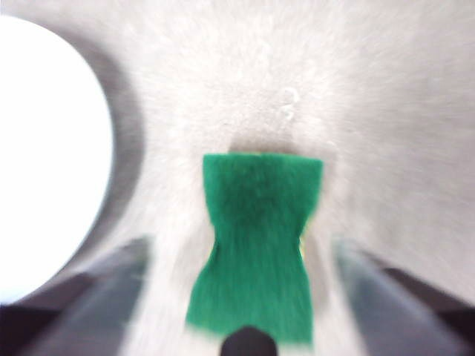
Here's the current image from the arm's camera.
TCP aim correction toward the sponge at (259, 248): right by 0 inches, then down by 1 inch
